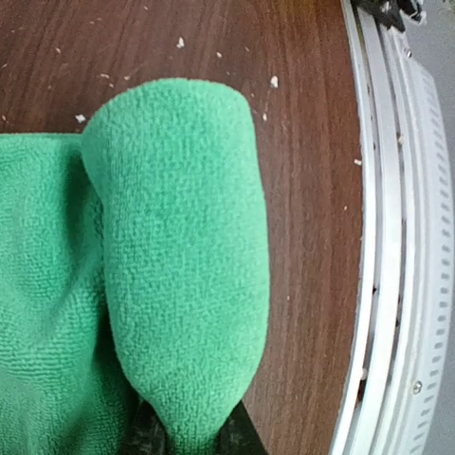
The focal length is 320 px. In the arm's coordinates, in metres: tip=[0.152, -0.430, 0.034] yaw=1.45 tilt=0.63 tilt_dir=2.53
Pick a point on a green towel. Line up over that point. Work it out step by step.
Green towel: pixel (171, 265)
Where the gripper would land: (169, 377)
Error right in the picture ≈ -0.013 m
Error up in the picture ≈ 0.044 m
Picture right, in the arm's axes = (cos(yaw), sin(yaw)) = (cos(1.45), sin(1.45)) = (0.121, 0.993)
Picture up, in the arm's axes = (-sin(yaw), cos(yaw)) = (-0.993, 0.121)
Move = error right × picture right + error up × picture up = -0.013 × (0.121, 0.993) + 0.044 × (-0.993, 0.121) = (-0.045, -0.008) m
New position = tip + move = (0.152, -0.430) + (-0.045, -0.008) = (0.107, -0.438) m
Distance to move = √((-0.045)² + (-0.008)²) = 0.046 m
Lined up before moving (within 0.02 m)? 0.046 ≥ 0.02, so no
